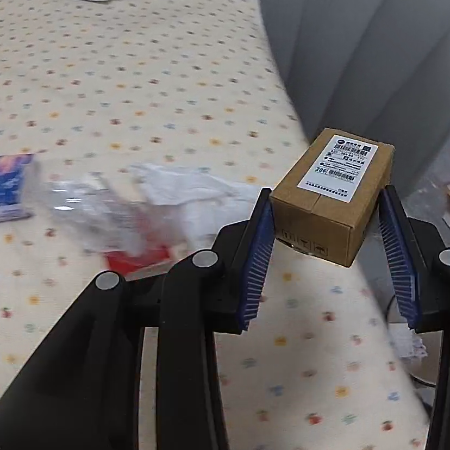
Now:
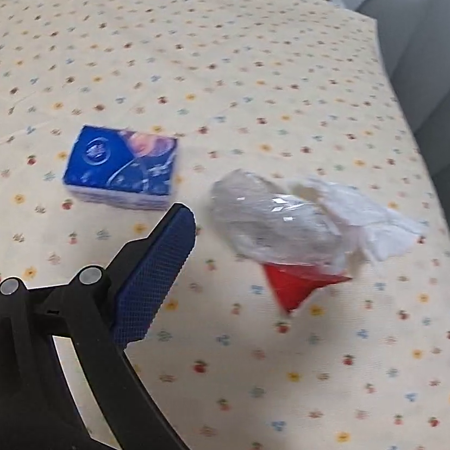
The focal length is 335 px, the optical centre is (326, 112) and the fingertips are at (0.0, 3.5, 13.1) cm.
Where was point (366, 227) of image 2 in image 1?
[187, 206]
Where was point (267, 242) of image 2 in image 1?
[84, 234]
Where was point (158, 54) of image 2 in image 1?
[32, 83]
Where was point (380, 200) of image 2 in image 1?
[231, 175]
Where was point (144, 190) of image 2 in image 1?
[2, 202]
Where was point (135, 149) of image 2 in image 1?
out of view
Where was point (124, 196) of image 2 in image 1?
out of view
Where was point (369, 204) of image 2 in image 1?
[204, 181]
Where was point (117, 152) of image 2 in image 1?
out of view
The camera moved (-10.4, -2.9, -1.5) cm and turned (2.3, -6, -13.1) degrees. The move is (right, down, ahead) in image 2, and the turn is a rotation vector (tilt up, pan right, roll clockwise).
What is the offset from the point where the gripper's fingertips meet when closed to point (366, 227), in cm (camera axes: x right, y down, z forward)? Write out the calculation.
In image 1: (187, 206)
Lens distortion: too large to triangulate
Depth ≈ 20.4 cm
Right of the camera ≈ 2.6 cm
Down from the camera ≈ 7.4 cm
From the fingertips = (right, down, depth) - fingertips = (2.6, 7.4, 20.4) - (0.0, 3.5, 13.1) = (2.6, 3.9, 7.3) cm
Between the fingers? no
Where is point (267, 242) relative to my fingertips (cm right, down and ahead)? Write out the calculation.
In image 1: (84, 234)
Lens distortion: too large to triangulate
Depth ≈ 16.9 cm
Right of the camera ≈ -3.2 cm
Down from the camera ≈ 7.0 cm
From the fingertips = (right, down, depth) - fingertips = (-3.2, 7.0, 16.9) - (0.0, 3.5, 13.1) = (-3.2, 3.5, 3.8) cm
Between the fingers? no
